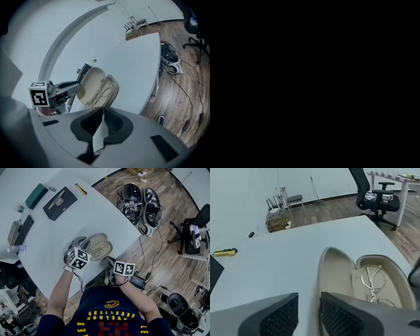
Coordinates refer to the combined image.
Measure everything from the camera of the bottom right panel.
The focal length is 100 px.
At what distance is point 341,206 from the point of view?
2.213 meters

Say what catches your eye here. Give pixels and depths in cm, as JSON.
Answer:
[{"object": "lid", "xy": [334, 274], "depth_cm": 14.6}]

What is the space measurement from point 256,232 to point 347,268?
1482 mm

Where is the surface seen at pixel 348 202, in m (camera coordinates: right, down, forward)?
(0.838, -1.202, 2.290)

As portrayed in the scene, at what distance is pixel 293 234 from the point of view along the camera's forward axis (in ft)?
1.115

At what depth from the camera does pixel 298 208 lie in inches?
99.46

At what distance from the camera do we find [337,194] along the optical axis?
2494 millimetres

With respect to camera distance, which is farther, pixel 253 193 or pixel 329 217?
pixel 329 217

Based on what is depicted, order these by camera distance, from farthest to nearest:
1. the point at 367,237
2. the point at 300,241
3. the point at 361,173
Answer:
1. the point at 361,173
2. the point at 300,241
3. the point at 367,237

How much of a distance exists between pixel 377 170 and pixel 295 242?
129.28 inches

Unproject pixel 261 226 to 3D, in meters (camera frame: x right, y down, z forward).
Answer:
(-0.862, -0.412, 1.492)

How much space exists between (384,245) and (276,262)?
0.286 m

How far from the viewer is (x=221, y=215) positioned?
0.687m

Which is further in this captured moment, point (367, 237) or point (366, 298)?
point (367, 237)

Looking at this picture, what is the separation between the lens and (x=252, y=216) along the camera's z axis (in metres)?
1.230

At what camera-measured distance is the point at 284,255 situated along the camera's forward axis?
0.912 ft

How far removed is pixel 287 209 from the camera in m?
1.959

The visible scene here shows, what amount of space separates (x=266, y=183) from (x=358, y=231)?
2.236 meters
